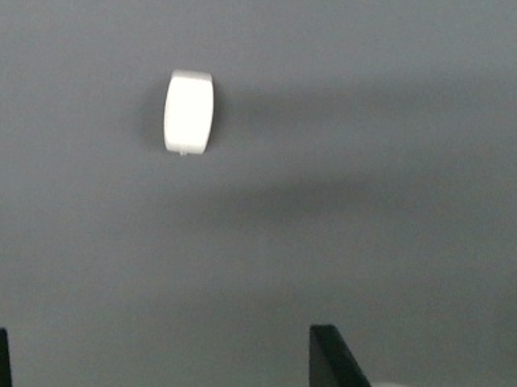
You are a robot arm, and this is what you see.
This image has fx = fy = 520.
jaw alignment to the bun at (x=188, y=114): 6 millimetres to the right and 81 millimetres up.
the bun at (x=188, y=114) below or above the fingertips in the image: Above.
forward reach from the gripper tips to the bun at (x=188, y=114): 255 millimetres.
